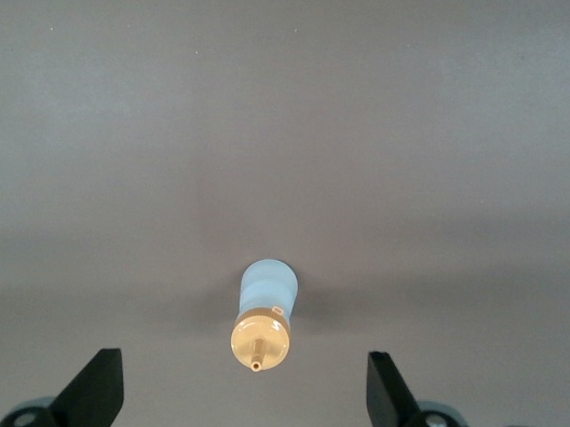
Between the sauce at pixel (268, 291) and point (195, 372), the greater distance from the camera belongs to point (195, 372).
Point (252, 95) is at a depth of 19.3 inches.
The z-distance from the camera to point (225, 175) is 20.0 inches.
